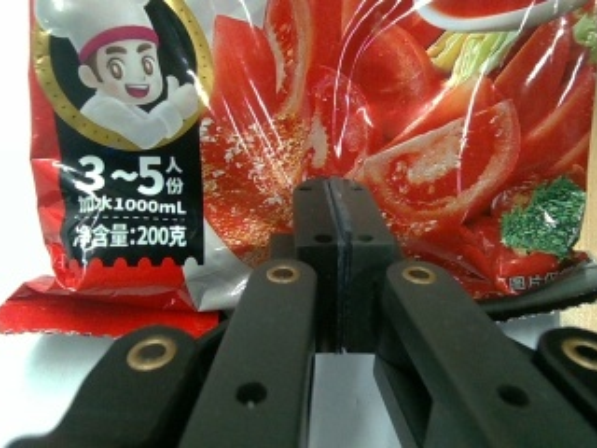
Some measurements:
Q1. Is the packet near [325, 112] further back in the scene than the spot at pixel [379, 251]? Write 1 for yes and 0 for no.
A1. 1

